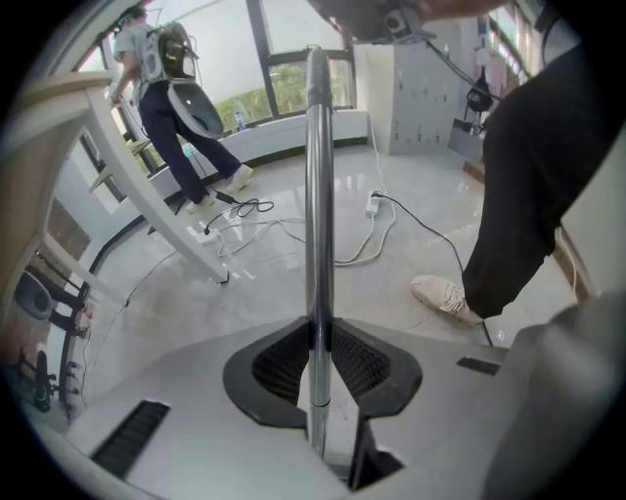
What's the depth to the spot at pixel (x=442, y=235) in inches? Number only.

20.1

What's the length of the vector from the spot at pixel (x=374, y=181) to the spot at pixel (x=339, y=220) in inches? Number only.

17.1

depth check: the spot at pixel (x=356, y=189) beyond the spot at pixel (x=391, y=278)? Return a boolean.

True

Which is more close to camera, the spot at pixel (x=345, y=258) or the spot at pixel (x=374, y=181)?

spot at pixel (x=345, y=258)

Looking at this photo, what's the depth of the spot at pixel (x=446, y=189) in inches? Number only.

28.0

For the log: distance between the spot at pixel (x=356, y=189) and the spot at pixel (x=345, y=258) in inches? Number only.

18.8

